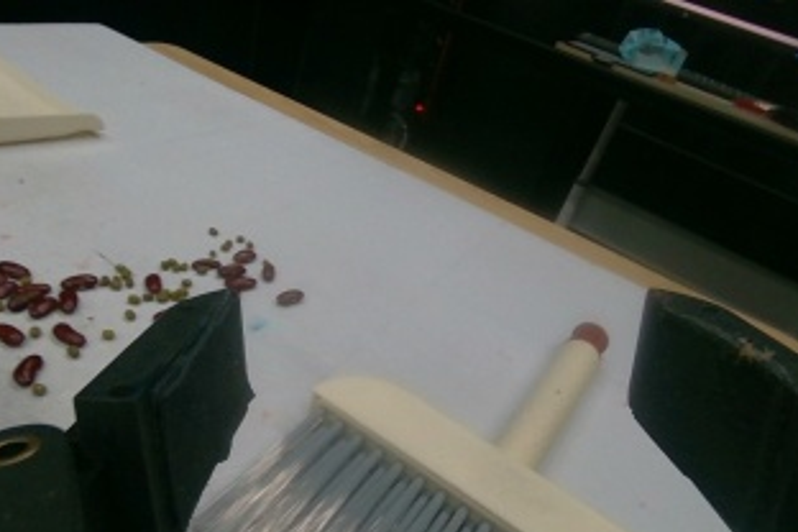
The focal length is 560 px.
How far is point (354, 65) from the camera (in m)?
1.735
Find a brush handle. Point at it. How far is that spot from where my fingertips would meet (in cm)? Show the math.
Where the fingertips would meet: pixel (439, 339), depth ≈ 11.2 cm
Brush handle: pixel (548, 407), depth ≈ 28.4 cm
Ahead = object depth - fingertip depth = 28.4 - 11.2 = 17.2 cm
Right of the fingertips ≈ 6.9 cm
Down from the fingertips ≈ 4.5 cm
Total distance = √(ahead² + right² + down²) = √(17.2² + 6.9² + 4.5²) = 19.1 cm
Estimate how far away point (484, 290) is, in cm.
37.6
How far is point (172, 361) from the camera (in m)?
0.074
